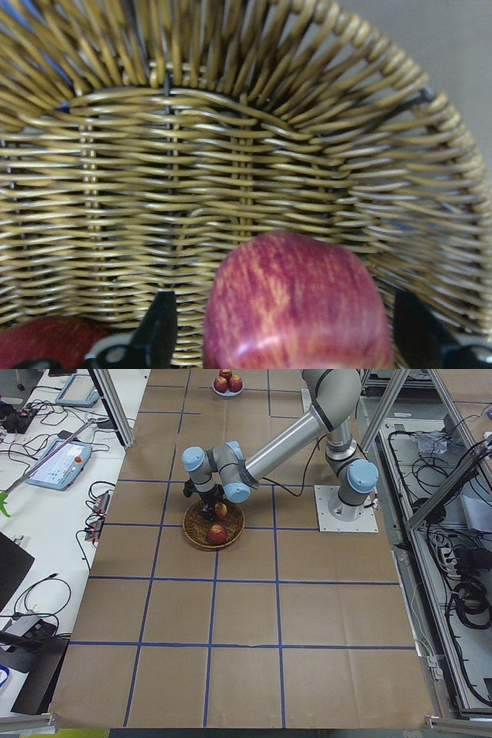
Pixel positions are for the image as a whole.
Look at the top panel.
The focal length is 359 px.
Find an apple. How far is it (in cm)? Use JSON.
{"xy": [296, 307], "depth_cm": 10.1}
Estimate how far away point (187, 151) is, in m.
0.17
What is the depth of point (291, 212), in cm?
18.3
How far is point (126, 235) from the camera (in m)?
0.18
